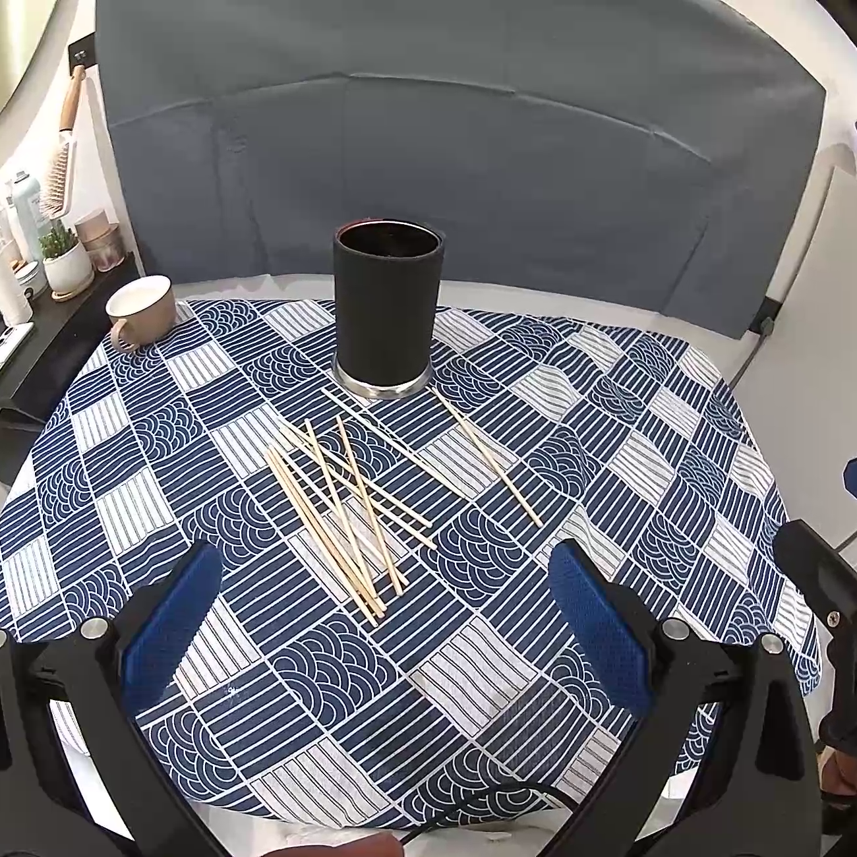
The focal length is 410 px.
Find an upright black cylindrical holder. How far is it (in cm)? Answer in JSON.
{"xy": [387, 306], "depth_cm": 36.1}
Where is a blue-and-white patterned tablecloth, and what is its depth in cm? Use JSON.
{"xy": [616, 408], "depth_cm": 43.7}
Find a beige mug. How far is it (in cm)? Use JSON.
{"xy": [140, 309], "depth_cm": 44.3}
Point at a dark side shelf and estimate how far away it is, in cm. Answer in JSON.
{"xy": [53, 349], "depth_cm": 41.2}
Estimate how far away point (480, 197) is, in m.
0.488
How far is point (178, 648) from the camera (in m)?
0.078
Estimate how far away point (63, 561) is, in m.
0.289
